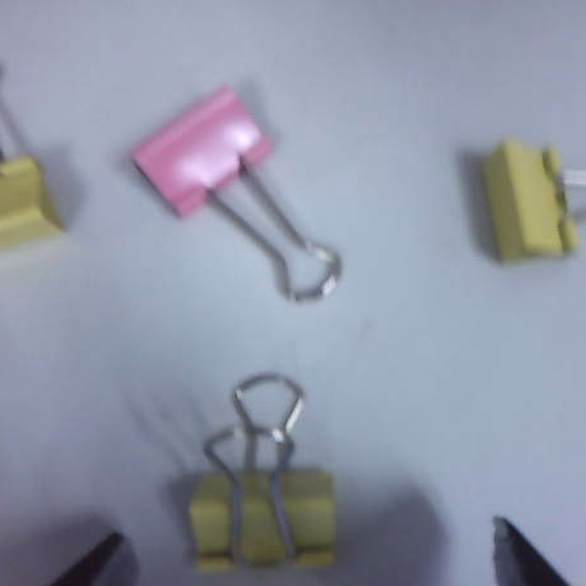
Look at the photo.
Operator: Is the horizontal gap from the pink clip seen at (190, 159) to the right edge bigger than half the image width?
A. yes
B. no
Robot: A
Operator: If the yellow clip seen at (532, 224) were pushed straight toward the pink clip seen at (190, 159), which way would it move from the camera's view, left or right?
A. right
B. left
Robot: B
